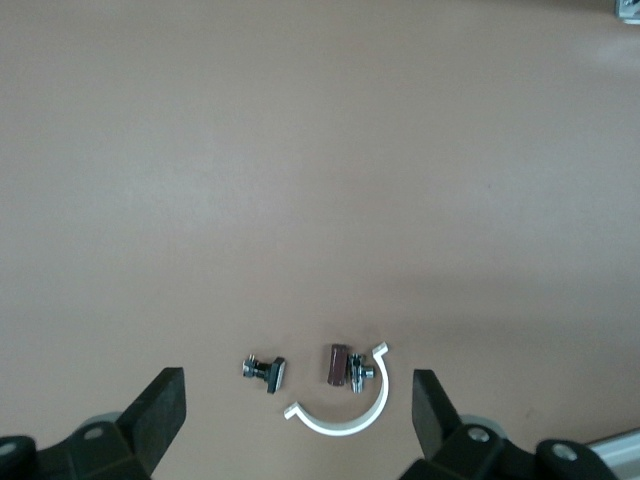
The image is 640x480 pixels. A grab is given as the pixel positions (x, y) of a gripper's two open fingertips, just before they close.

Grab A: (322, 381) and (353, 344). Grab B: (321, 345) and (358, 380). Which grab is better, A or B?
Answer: A

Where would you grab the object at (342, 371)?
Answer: [[332, 389], [342, 336]]

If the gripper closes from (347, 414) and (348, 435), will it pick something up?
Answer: Yes

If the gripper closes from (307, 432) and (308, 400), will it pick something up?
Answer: No

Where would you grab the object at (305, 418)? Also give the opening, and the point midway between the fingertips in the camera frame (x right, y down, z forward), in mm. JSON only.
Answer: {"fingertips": [[358, 403], [380, 424]], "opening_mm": 50, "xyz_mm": [76, 279, 634]}

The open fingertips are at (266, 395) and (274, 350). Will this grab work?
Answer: Yes

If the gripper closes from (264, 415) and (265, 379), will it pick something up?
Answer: No

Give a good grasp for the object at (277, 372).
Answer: [[264, 356], [264, 393]]

